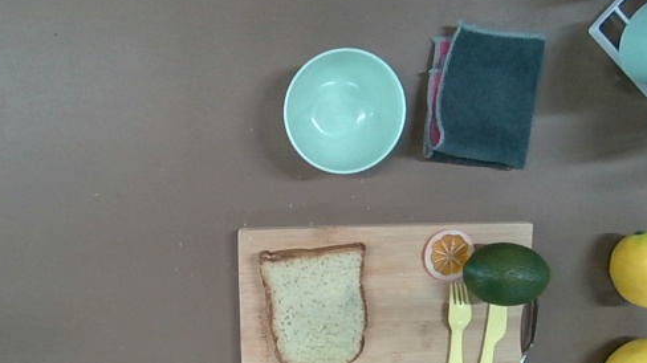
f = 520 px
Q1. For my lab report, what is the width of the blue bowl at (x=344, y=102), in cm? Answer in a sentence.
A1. The span of the blue bowl at (x=344, y=102) from edge to edge is 11.8 centimeters.

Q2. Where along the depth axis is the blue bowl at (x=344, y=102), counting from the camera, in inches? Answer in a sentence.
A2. Measured from the camera, the blue bowl at (x=344, y=102) is 21.2 inches away.

